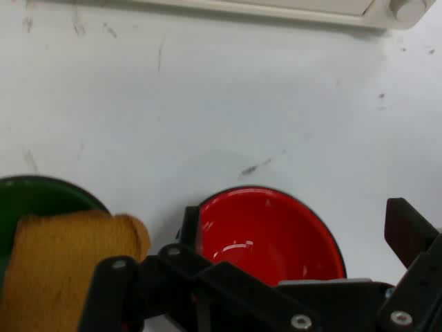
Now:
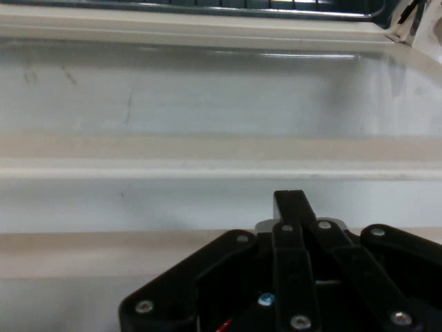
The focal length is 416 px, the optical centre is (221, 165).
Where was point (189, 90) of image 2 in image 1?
[206, 52]
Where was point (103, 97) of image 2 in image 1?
[139, 53]
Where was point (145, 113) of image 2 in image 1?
[173, 67]
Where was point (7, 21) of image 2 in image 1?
out of view
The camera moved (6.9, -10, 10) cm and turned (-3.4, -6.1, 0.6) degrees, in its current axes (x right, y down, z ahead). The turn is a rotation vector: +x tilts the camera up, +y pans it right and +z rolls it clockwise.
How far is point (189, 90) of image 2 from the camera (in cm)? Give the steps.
Match in image 1: (206, 52)
Lens distortion: small
Without the rotation = (206, 52) rotated by (3.4, 6.1, -0.6) degrees = (249, 25)
Disparity in y = 25 - 90 = -65 px
Pixels from centre = 25 - 165 = -140 px
Depth = (focal length * move down - pixels from centre * move ahead) / disparity = (416 * (-10) - (-140) * 10) / (-65) = (-4160 - (-1400)) / (-65) = -2760 / (-65) = 42.5 cm
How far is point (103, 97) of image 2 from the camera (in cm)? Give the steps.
Match in image 1: (139, 53)
Lens distortion: small
Without the rotation = (139, 53) rotated by (3.4, 6.1, -0.6) degrees = (182, 29)
Disparity in x = 182 - 103 = 79 px
Pixels from centre = 182 - 221 = -39 px
Depth = (focal length * move right - pixels from centre * move ahead) / disparity = (416 * 6.9 - (-39) * 10) / 79 = (2870.4 - (-390)) / 79 = 3260.4 / 79 = 41.3 cm
